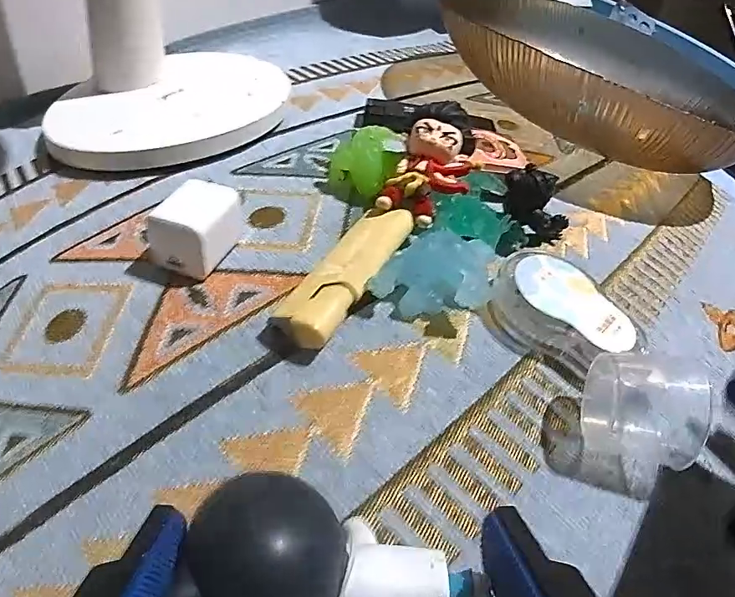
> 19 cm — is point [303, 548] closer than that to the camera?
yes
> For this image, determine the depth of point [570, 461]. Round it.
16 cm
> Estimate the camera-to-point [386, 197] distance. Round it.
21 cm
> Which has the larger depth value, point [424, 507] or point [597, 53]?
point [597, 53]
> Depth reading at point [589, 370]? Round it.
17 cm
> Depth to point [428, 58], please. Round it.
42 cm
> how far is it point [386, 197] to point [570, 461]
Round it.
12 cm
